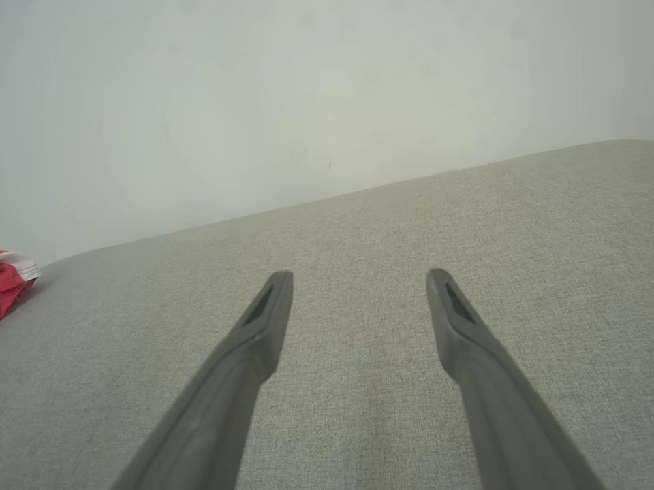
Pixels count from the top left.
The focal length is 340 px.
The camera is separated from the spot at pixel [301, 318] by 11 in.
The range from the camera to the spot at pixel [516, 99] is 20 in.
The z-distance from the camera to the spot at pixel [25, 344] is 15 in.
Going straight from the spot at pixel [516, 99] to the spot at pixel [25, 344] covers 29 in.
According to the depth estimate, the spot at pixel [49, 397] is 12 in from the camera.
